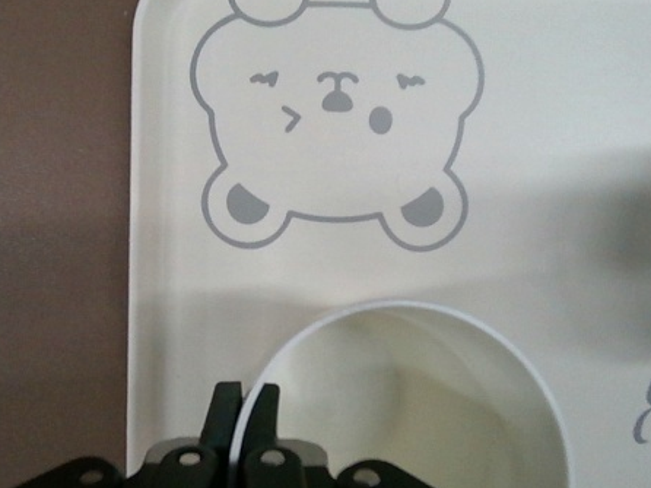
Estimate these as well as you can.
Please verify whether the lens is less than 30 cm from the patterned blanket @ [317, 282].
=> I can't see the patterned blanket here.
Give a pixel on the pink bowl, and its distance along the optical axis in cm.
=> This image doesn't seem to have a pink bowl in it.
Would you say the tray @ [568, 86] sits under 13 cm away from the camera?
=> nope
